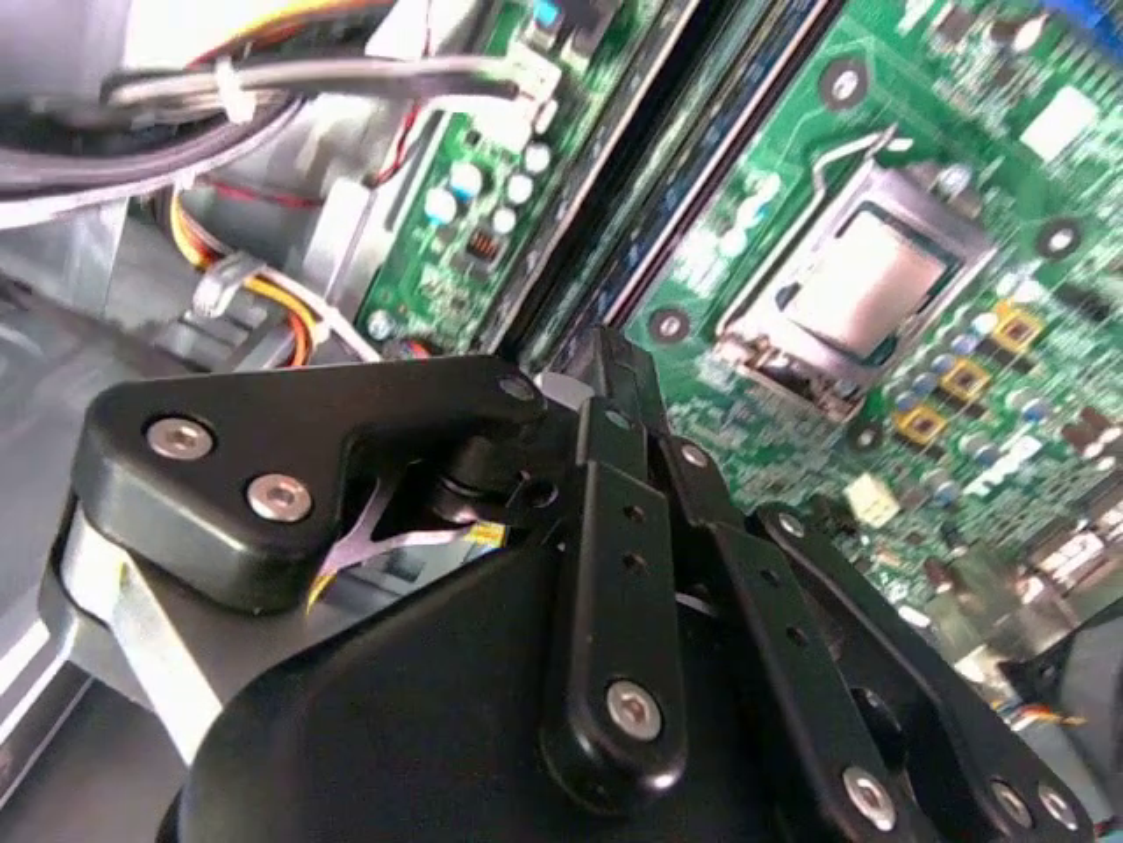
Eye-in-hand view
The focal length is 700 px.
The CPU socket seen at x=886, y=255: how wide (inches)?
It's about 2.6 in across.
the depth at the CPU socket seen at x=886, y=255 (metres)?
Looks like 0.184 m.
